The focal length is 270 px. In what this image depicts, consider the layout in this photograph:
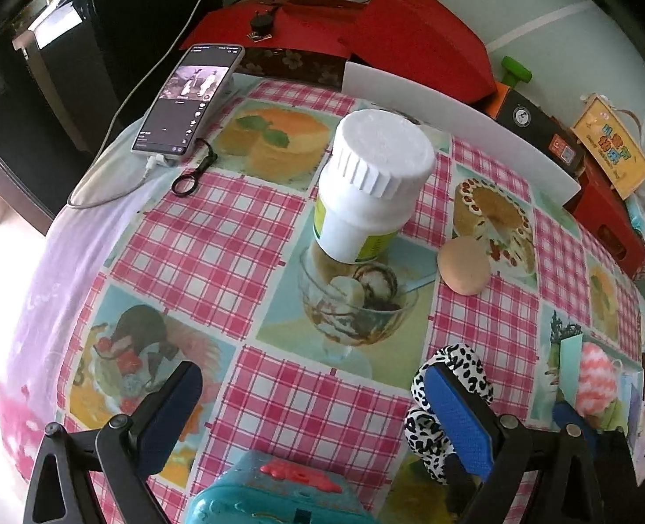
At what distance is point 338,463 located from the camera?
0.135 m

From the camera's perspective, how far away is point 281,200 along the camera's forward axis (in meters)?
0.211

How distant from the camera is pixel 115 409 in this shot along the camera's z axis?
0.123 meters

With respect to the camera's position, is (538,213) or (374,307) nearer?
(374,307)

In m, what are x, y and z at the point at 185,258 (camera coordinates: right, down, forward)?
(-0.099, -0.004, 0.178)

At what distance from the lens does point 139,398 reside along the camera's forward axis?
0.131 metres

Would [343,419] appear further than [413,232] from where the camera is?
No

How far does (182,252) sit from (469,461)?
20.5 cm

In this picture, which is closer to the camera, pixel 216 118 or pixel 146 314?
pixel 146 314

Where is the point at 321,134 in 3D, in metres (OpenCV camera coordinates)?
(0.000, -0.126, 0.245)

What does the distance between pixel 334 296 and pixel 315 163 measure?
0.399 ft

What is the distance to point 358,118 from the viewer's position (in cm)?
11.8

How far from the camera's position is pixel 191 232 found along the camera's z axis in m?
0.187

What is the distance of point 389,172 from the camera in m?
0.107

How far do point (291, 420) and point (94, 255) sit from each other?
0.203 m

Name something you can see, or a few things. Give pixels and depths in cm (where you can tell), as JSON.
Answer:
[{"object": "phone", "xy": [189, 104], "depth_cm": 21.6}, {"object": "pink-and-white fluffy ball", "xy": [596, 379]}, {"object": "teal case", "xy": [282, 509], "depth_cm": 6.3}, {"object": "white bottle", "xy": [367, 183], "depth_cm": 11.5}, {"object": "beige round sponge", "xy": [464, 266], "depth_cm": 18.8}]

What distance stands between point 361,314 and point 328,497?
119 mm

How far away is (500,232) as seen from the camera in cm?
22.6
